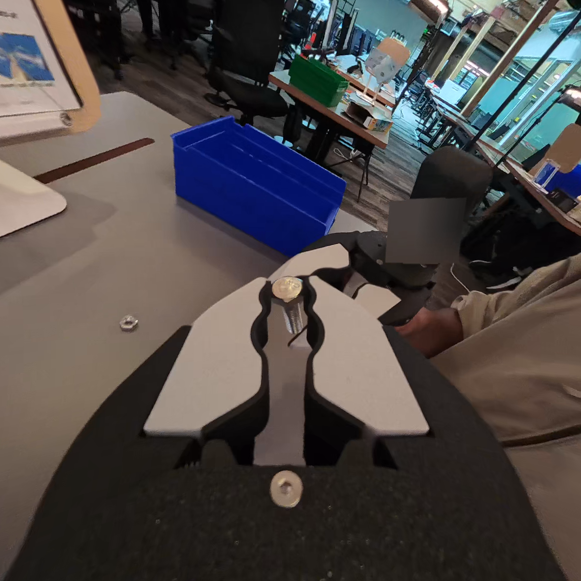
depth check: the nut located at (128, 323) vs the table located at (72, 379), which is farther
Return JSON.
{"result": "nut"}
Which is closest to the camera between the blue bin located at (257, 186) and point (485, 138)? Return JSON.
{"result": "blue bin located at (257, 186)"}
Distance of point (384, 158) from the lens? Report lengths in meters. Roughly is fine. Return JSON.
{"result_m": 4.2}
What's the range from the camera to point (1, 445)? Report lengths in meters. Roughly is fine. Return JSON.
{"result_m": 0.2}
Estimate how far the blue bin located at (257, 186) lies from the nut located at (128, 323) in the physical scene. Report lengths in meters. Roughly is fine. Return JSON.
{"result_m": 0.3}
